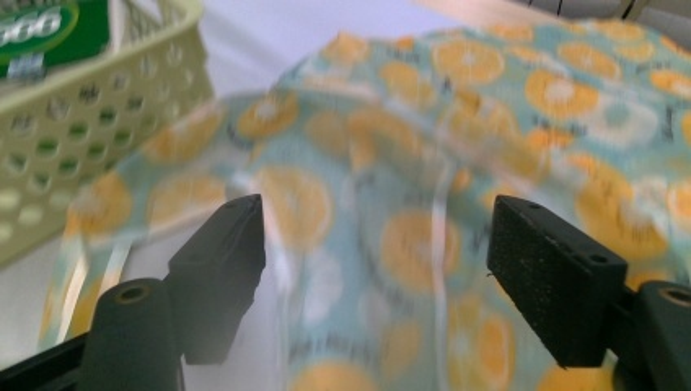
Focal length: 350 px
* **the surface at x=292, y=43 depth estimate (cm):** 31
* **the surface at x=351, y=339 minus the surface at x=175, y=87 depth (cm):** -4
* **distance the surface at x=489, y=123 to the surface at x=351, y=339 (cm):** 15
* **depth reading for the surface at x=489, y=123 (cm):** 22
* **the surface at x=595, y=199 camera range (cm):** 20
